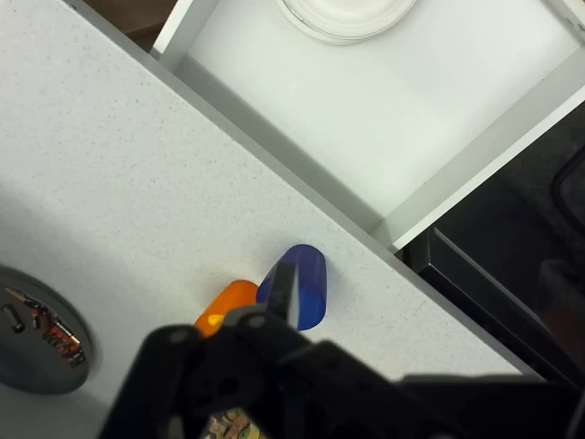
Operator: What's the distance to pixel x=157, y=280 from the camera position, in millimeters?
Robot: Close to 619 mm.
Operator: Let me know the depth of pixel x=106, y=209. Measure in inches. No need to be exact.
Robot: I'd say 23 in.
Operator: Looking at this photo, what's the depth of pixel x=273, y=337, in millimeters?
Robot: Estimated at 110 mm.
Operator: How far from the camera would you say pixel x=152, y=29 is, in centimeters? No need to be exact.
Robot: Maybe 57 cm.
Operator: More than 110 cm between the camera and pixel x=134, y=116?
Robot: no
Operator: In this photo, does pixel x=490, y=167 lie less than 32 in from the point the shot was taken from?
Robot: yes
